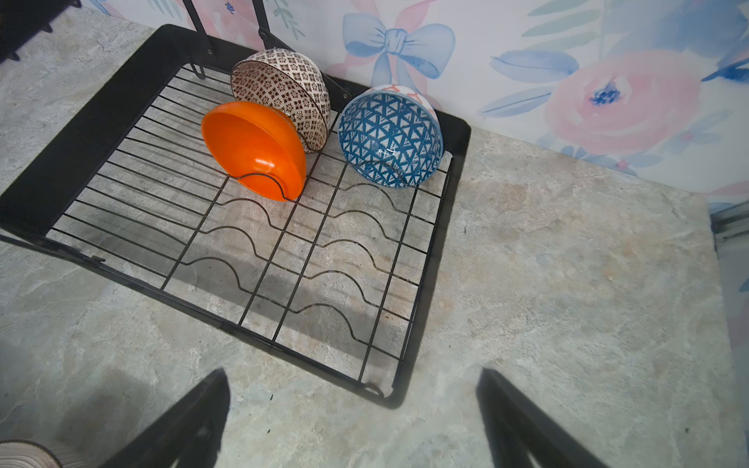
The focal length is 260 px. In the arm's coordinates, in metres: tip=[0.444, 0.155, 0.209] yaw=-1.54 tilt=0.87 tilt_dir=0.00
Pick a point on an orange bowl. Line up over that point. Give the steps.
Orange bowl: pixel (251, 137)
Going straight down, the gripper lands at: (344, 364)
Gap right in the picture ≈ -0.104 m
Gap up in the picture ≈ 0.212 m
Picture right, in the arm's axes = (cos(yaw), sin(yaw)) = (cos(-1.54), sin(-1.54)) = (0.031, -1.000)
Picture up, in the arm's axes = (-sin(yaw), cos(yaw)) = (1.000, 0.031)
Move = gap right × picture right + gap up × picture up = -0.104 × (0.031, -1.000) + 0.212 × (1.000, 0.031) = (0.209, 0.111) m
Goal = tip + move = (0.444, 0.155) + (0.209, 0.111) = (0.653, 0.266) m
Length of the move = √(0.209² + 0.111²) = 0.237 m
Lined up before moving (within 0.02 m)? 0.237 ≥ 0.02, so no
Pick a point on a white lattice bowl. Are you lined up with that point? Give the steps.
White lattice bowl: pixel (277, 78)
Going straight down, the gripper lands at: (344, 364)
Gap right in the picture ≈ -0.068 m
Gap up in the picture ≈ 0.237 m
Picture right, in the arm's axes = (cos(yaw), sin(yaw)) = (cos(-1.54), sin(-1.54)) = (0.031, -1.000)
Picture up, in the arm's axes = (-sin(yaw), cos(yaw)) = (1.000, 0.031)
Move = gap right × picture right + gap up × picture up = -0.068 × (0.031, -1.000) + 0.237 × (1.000, 0.031) = (0.235, 0.075) m
Goal = tip + move = (0.444, 0.155) + (0.235, 0.075) = (0.679, 0.230) m
Length of the move = √(0.235² + 0.075²) = 0.247 m
Lined up (within 0.02 m)? 0.247 ≥ 0.02, so no
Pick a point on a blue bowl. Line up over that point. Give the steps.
Blue bowl: pixel (388, 127)
Going straight down, the gripper lands at: (344, 364)
Gap right in the picture ≈ 0.052 m
Gap up in the picture ≈ 0.248 m
Picture right, in the arm's axes = (cos(yaw), sin(yaw)) = (cos(-1.54), sin(-1.54)) = (0.031, -1.000)
Picture up, in the arm's axes = (-sin(yaw), cos(yaw)) = (1.000, 0.031)
Move = gap right × picture right + gap up × picture up = 0.052 × (0.031, -1.000) + 0.248 × (1.000, 0.031) = (0.250, -0.044) m
Goal = tip + move = (0.444, 0.155) + (0.250, -0.044) = (0.694, 0.111) m
Length of the move = √(0.250² + (-0.044)²) = 0.254 m
Lined up before moving (within 0.02 m)? 0.254 ≥ 0.02, so no
